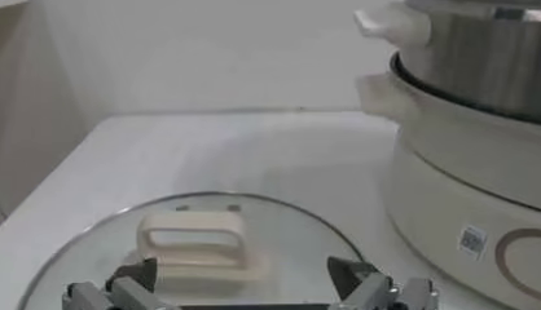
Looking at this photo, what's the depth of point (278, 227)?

0.413 meters.

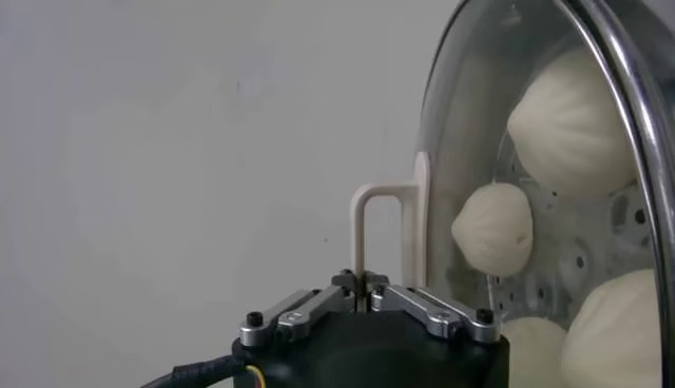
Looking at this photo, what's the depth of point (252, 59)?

0.490 meters.

